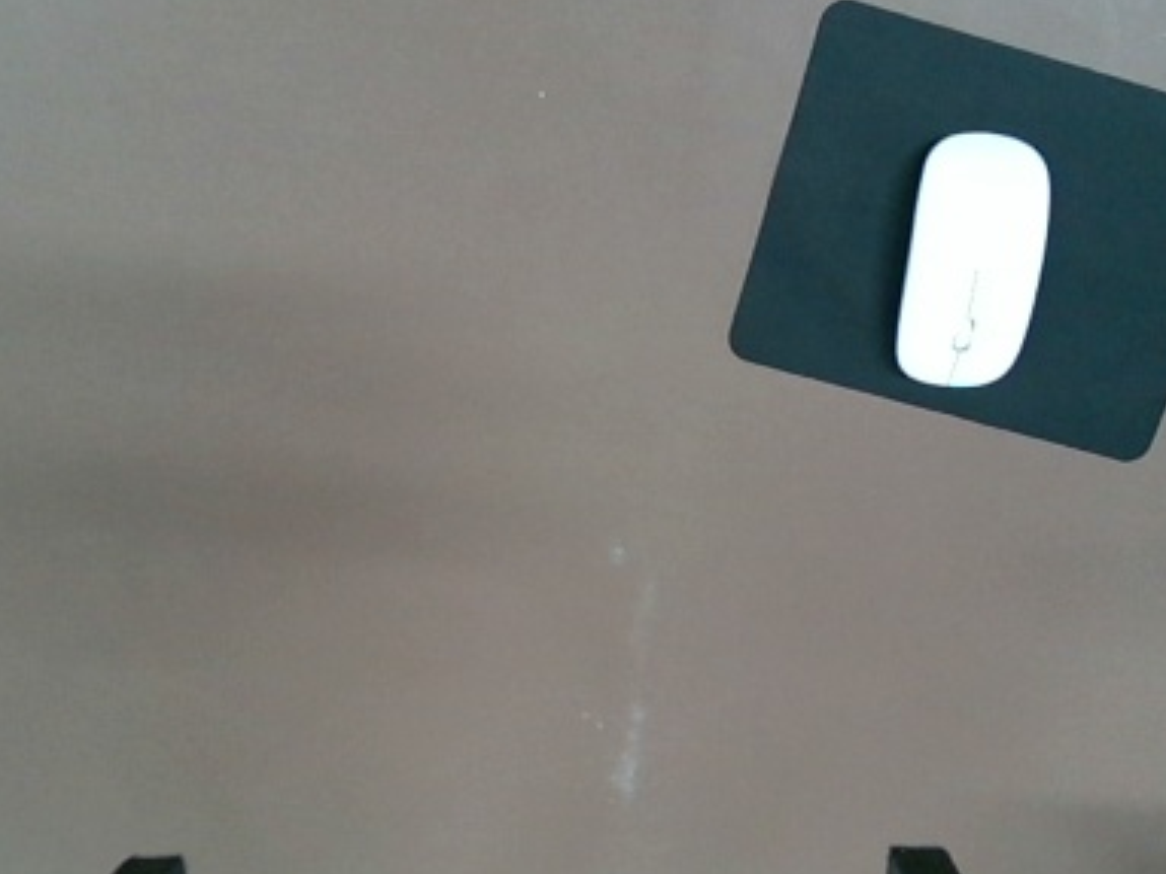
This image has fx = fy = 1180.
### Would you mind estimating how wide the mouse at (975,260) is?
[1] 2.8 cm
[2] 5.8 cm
[2]

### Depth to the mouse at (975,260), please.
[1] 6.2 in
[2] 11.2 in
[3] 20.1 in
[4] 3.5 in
[3]

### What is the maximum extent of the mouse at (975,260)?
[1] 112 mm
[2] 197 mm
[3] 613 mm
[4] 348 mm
[1]

